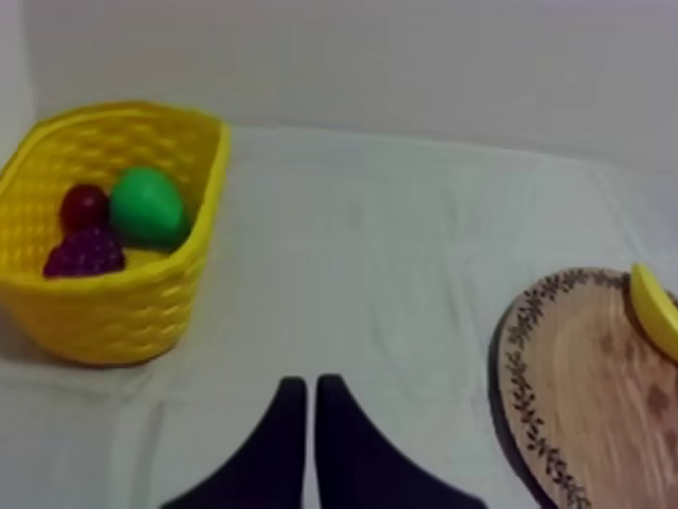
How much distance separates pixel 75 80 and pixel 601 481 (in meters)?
0.723

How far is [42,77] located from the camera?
1.921 feet

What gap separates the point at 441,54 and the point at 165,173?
364mm

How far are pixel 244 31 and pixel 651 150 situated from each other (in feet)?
2.006

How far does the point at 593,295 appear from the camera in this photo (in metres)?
0.471

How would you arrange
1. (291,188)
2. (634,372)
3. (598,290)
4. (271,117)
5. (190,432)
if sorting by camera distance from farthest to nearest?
1. (271,117)
2. (291,188)
3. (598,290)
4. (634,372)
5. (190,432)

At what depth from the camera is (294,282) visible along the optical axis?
1.520 feet

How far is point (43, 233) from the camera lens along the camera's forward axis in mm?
422

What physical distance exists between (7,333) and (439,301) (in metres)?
0.384

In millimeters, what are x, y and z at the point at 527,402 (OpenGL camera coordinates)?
(147, -113, -375)

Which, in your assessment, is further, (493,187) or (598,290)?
(493,187)

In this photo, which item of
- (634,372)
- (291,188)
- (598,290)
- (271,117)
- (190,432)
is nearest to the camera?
(190,432)

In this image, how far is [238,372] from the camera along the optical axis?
39.0 centimetres

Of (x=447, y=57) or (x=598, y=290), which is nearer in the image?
(x=598, y=290)

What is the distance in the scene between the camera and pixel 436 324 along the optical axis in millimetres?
440

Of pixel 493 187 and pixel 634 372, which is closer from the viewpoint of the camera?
pixel 634 372

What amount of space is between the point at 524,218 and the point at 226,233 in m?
0.321

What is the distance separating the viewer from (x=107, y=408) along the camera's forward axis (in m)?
0.351

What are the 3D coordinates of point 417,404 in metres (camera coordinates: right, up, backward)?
(0.060, -0.112, -0.382)

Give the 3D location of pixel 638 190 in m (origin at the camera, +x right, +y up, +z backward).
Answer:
(0.415, 0.088, -0.635)

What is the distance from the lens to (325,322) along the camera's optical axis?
43.3 centimetres

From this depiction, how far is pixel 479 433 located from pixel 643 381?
0.174 metres

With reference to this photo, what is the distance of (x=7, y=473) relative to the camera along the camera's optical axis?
29.7 cm
